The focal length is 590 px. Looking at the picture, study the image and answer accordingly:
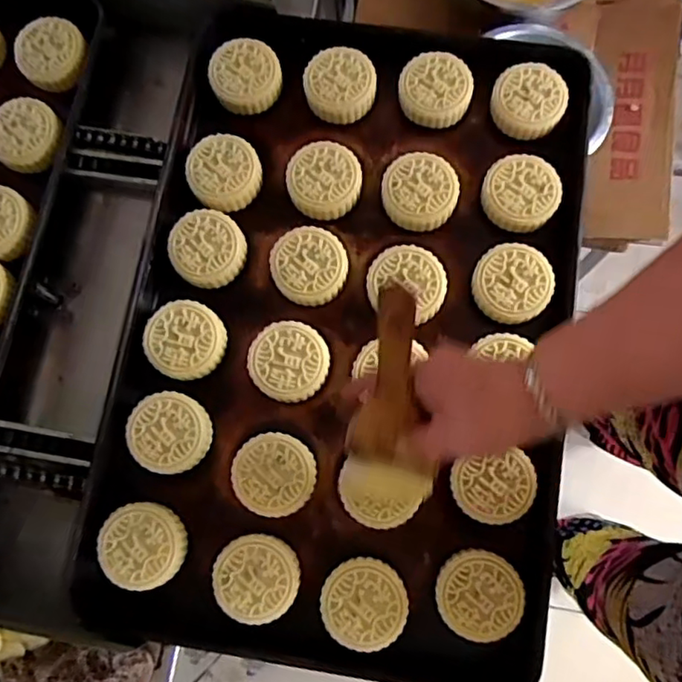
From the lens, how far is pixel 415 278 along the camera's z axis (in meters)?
0.541

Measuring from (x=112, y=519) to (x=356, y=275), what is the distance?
0.306 m

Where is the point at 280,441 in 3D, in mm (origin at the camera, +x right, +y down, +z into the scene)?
(-52, 88, 517)

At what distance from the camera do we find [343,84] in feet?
1.948

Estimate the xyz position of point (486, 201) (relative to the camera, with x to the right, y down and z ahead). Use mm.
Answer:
(137, -131, 559)

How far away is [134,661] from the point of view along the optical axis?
1.670ft

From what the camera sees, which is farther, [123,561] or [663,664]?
[663,664]

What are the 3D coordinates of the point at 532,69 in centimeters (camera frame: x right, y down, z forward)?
(18.7, -26.5, 58.4)

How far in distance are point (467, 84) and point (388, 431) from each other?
1.179 feet

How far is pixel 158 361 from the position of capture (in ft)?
1.766

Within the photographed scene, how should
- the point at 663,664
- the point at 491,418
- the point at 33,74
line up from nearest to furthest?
the point at 491,418, the point at 663,664, the point at 33,74

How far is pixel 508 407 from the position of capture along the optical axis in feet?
1.259

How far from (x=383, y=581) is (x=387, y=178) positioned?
1.187 feet

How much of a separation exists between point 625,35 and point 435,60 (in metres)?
0.354

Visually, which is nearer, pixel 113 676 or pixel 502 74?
pixel 113 676

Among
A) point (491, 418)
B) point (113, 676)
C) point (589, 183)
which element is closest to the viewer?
point (491, 418)

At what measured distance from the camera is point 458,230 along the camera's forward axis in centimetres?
57.5

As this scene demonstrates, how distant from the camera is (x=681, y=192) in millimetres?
1230

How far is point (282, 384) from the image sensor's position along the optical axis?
52.7 centimetres

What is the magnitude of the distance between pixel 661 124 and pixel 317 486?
62.7 centimetres

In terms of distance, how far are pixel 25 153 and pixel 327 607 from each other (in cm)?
51.7

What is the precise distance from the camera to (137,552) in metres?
0.500

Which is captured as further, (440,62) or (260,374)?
(440,62)
